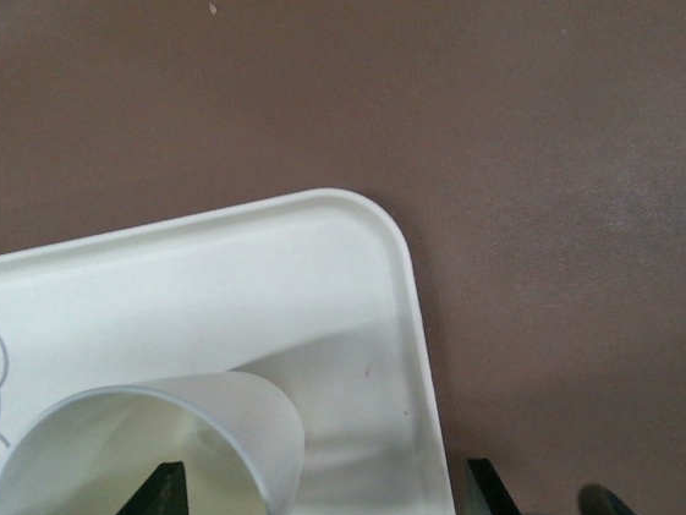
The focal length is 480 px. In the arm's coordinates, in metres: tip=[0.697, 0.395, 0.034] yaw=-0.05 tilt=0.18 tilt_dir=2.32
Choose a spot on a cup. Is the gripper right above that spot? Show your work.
Cup: at (77, 464)
Spot straight below the gripper: (339, 440)
Error right in the image ≈ -0.075 m
Error up in the image ≈ 0.007 m (as if seen from straight overhead; perspective puts the point's pixel below the landing spot)
Image right, in the arm's axes = (cos(yaw), sin(yaw)) = (cos(-0.05), sin(-0.05)) = (0.999, -0.050)
Image up, in the arm's axes = (-sin(yaw), cos(yaw)) = (0.050, 0.999)
Move = error right * image right + error up * image up = -0.075 * (0.999, -0.050) + 0.007 * (0.050, 0.999) = (-0.075, 0.011) m
New position = tip + move = (0.697, 0.395) + (-0.075, 0.011) = (0.622, 0.406) m
Distance to move = sqrt((-0.075)^2 + 0.011^2) = 0.076 m
Lined up (within 0.02 m)? 0.076 >= 0.02, so no
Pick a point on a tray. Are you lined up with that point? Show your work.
Tray: at (289, 290)
Spot straight below the gripper: (339, 440)
Error right in the image ≈ -0.020 m
Error up in the image ≈ 0.063 m
Image right, in the arm's axes = (cos(yaw), sin(yaw)) = (cos(-0.05), sin(-0.05)) = (0.999, -0.050)
Image up, in the arm's axes = (-sin(yaw), cos(yaw)) = (0.050, 0.999)
Move = error right * image right + error up * image up = -0.020 * (0.999, -0.050) + 0.063 * (0.050, 0.999) = (-0.017, 0.064) m
New position = tip + move = (0.697, 0.395) + (-0.017, 0.064) = (0.680, 0.459) m
Distance to move = sqrt((-0.017)^2 + 0.064^2) = 0.066 m
Lined up (within 0.02 m)? 0.066 >= 0.02, so no
